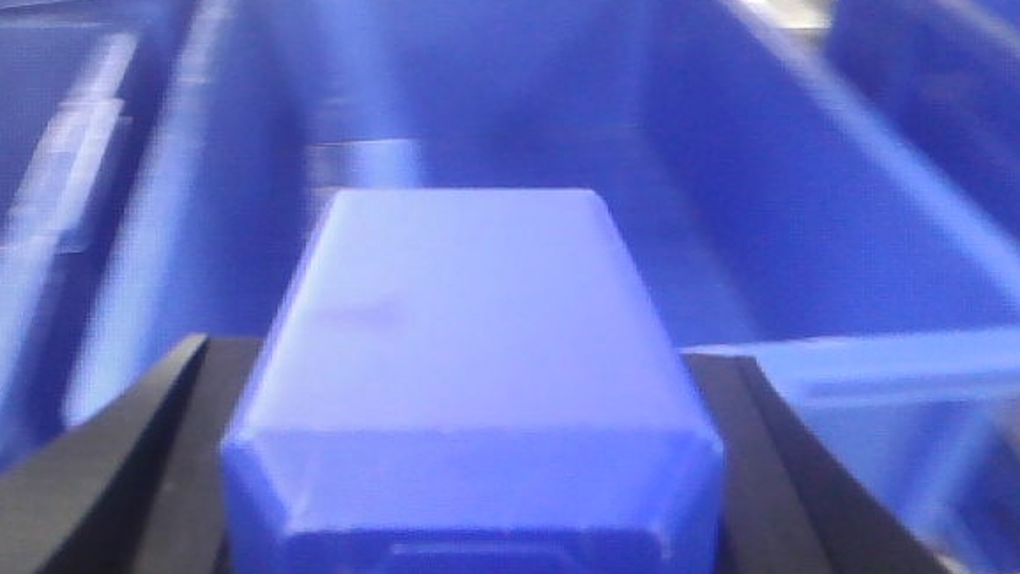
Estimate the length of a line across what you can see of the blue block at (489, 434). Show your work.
Actual size ≈ 4.2 cm
Opposite edges: (228, 434), (715, 434)
Size in the image = 715 − 228 = 487 px
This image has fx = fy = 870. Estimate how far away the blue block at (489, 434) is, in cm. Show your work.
Distance from the camera = focal length × actual size / size in the image = 870 × 4.2 / 487 = 7.5 cm
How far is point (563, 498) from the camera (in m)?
0.07
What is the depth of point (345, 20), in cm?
67.7
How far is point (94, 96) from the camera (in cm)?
46.0
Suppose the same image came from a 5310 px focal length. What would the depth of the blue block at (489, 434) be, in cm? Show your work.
Distance from the camera = focal length × actual size / size in the image = 5310 × 4.2 / 487 = 45.8 cm
